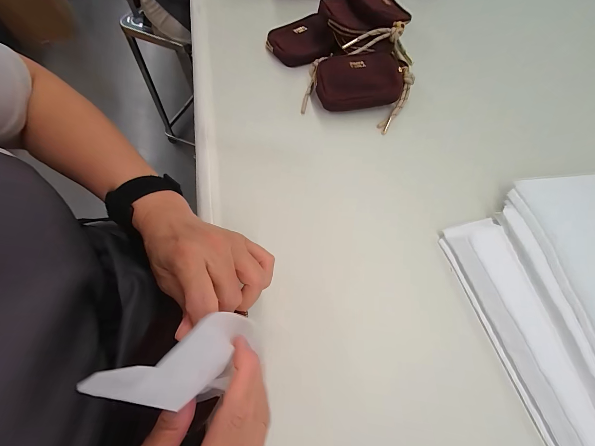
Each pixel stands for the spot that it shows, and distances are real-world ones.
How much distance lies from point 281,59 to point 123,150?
0.954 ft

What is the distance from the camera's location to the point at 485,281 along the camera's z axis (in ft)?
0.883

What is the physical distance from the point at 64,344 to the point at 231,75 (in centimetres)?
40.6

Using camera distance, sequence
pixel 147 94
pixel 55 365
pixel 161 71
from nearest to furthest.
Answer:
pixel 55 365
pixel 161 71
pixel 147 94

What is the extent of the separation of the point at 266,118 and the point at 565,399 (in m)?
0.439

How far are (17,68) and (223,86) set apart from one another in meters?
0.230

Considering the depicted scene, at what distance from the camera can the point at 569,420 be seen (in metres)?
0.219

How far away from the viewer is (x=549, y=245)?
27.1 centimetres

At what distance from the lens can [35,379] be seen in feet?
0.470

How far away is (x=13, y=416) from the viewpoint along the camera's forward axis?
0.132 m

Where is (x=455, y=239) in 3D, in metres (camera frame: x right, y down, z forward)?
(0.177, 0.018, 0.286)

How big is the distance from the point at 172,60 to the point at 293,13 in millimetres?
1212

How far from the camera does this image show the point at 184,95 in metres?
1.495

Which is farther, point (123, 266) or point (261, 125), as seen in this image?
point (261, 125)

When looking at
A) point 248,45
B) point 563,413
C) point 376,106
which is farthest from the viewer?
point 248,45

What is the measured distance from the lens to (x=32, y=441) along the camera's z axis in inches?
5.41

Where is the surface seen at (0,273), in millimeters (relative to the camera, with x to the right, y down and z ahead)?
(-167, 28, 144)

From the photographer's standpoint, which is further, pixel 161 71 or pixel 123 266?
pixel 161 71

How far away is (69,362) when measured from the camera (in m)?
0.162

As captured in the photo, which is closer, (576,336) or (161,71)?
(576,336)

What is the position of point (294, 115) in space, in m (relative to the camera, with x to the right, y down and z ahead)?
(-0.004, -0.158, 0.374)

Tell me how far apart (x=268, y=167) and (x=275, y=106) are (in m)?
0.095

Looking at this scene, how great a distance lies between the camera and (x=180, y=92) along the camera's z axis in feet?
4.878
